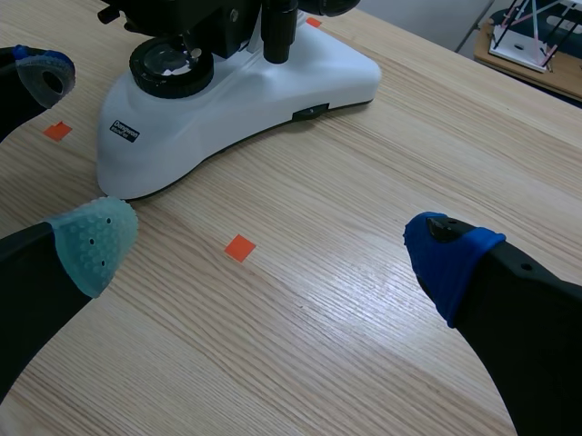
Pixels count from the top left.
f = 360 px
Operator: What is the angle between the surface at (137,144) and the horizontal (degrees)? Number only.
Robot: 21
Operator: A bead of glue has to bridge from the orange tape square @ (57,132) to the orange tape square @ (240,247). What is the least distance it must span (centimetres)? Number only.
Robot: 19.7
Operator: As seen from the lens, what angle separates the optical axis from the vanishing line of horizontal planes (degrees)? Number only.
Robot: 62
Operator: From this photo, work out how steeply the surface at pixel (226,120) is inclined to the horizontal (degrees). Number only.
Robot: 88
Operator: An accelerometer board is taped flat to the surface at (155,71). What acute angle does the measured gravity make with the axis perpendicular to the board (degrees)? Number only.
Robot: 3
